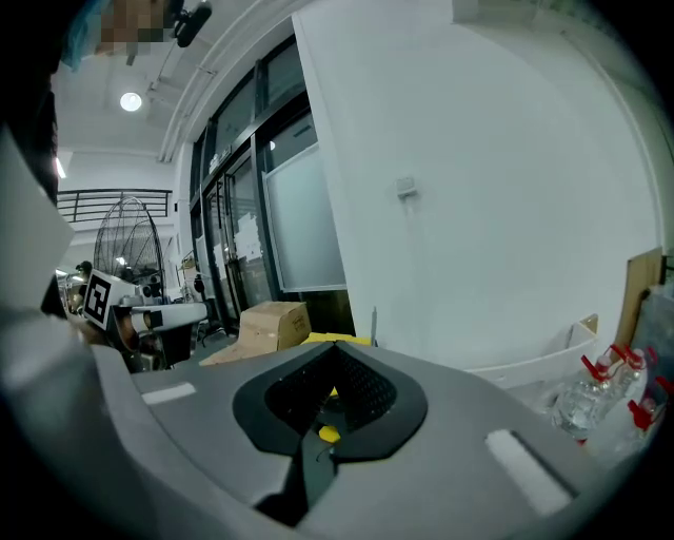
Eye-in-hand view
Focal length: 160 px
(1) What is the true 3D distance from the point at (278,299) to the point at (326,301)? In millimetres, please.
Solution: 489
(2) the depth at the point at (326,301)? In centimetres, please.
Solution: 146.2
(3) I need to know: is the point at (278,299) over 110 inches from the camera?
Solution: No
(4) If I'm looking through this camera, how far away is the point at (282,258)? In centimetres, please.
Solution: 152.1
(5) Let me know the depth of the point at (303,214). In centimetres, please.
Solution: 131.4
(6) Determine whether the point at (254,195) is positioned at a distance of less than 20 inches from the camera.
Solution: No
